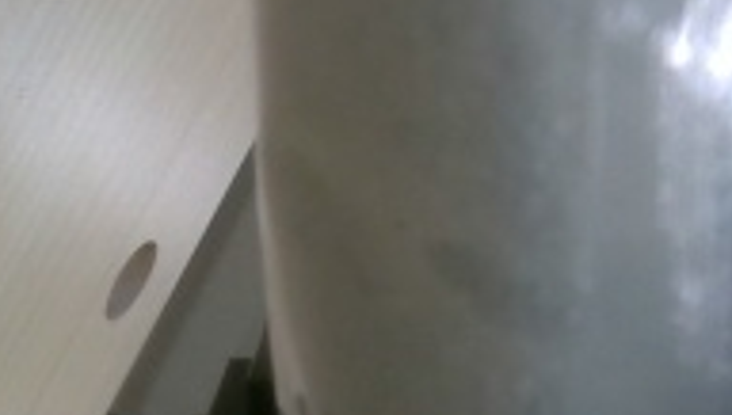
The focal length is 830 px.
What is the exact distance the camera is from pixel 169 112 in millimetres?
353

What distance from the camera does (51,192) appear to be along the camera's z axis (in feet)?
0.958

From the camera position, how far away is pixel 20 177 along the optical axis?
10.59 inches

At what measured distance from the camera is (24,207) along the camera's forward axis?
0.923ft

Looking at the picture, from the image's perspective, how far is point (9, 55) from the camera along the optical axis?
0.773 feet

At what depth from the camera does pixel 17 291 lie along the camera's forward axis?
0.303 m

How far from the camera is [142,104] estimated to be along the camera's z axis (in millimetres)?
327

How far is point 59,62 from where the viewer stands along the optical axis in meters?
0.260

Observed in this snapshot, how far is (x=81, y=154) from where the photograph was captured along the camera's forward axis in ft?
0.979
